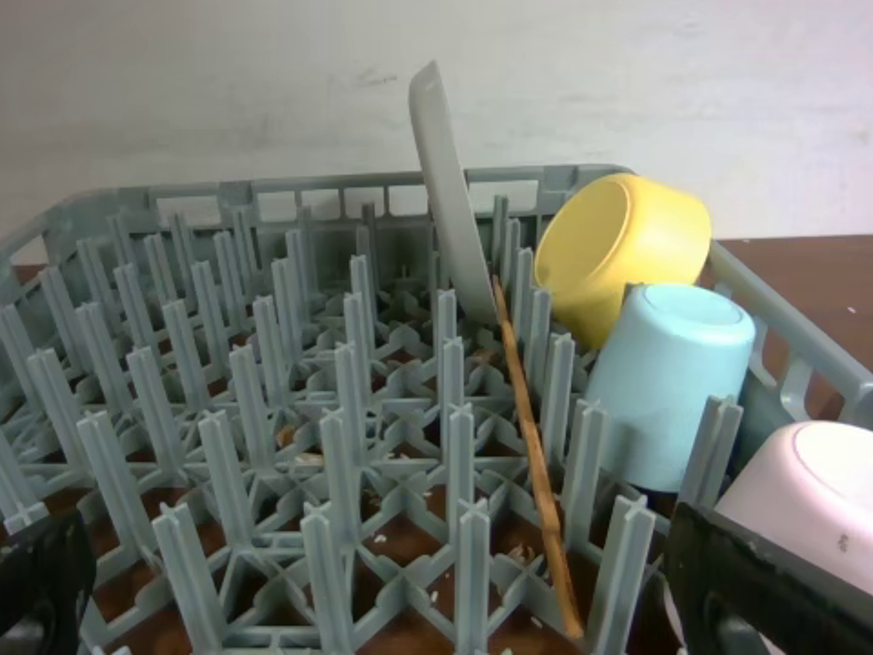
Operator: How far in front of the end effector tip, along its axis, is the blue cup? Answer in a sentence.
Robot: The approach-axis offset between the TCP and the blue cup is 15.9 cm.
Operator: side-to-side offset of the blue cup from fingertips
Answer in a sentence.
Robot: The left/right gap between the gripper fingers and the blue cup measures 13.0 cm to the right.
